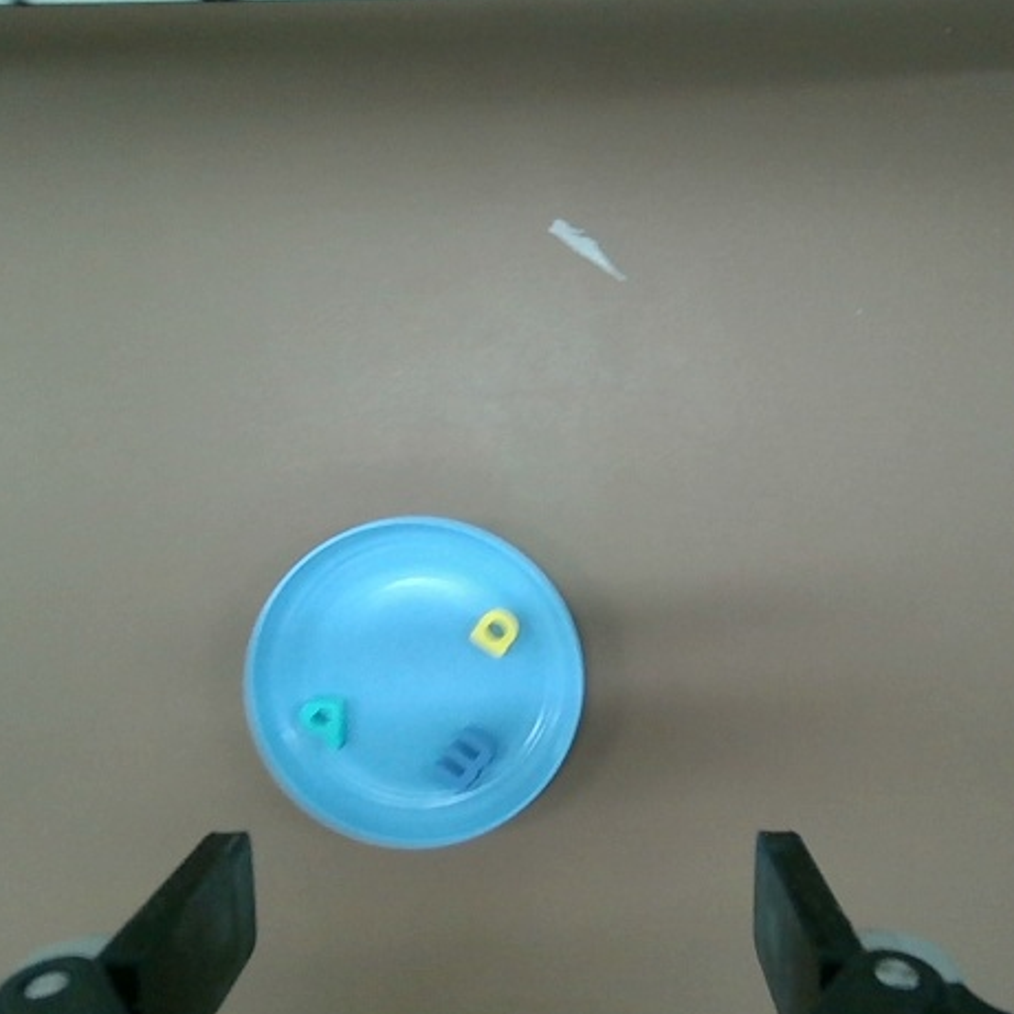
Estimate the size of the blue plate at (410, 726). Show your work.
Actual size ≈ 19.7 cm
Edge pixels: (247, 681), (581, 681)
Size in the image = 581 - 247 = 334 px
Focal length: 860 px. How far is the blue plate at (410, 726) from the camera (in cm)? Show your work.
Depth = focal length · actual size / size in the image = 860 · 19.7 / 334 = 50.7 cm
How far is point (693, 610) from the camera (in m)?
0.530
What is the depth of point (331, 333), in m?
0.510
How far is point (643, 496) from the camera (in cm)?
52.4
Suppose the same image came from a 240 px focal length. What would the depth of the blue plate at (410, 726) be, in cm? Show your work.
Depth = focal length · actual size / size in the image = 240 · 19.7 / 334 = 14.2 cm
